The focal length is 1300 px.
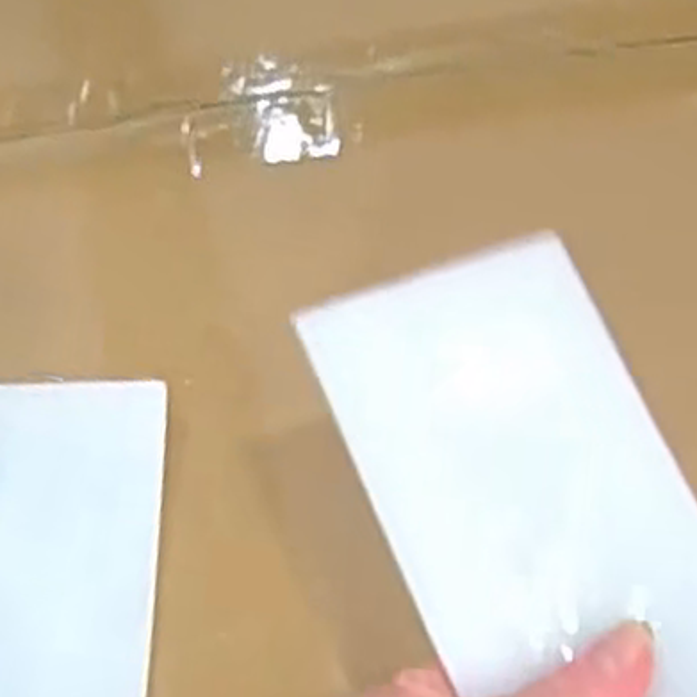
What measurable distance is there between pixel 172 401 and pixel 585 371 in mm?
144

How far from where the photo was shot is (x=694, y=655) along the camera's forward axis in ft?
1.011

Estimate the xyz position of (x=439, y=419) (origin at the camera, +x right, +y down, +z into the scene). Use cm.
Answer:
(2.4, 1.9, 34.0)

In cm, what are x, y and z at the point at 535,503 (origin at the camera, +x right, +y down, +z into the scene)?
(4.8, 4.0, 32.9)

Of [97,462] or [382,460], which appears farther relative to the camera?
[97,462]

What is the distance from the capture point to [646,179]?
1.639 ft

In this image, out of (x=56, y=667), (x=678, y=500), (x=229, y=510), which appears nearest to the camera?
(x=678, y=500)

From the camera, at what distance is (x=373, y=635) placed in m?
0.380

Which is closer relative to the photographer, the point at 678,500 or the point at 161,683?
the point at 678,500

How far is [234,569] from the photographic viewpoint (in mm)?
395

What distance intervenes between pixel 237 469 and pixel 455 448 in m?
0.103

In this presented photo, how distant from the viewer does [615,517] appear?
12.84 inches

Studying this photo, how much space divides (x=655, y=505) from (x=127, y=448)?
0.167 metres

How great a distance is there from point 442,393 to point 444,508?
0.108 ft

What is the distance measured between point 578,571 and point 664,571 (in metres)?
0.022

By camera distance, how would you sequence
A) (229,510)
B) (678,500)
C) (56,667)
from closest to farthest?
(678,500) → (56,667) → (229,510)

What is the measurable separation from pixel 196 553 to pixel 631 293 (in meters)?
0.190

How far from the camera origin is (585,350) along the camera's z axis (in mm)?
348

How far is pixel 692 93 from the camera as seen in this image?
1.693 feet

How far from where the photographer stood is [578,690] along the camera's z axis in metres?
0.299

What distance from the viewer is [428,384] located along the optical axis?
345 mm

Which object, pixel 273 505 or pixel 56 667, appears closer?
pixel 56 667

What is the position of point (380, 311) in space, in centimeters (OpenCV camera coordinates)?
(0.9, -1.0, 35.5)
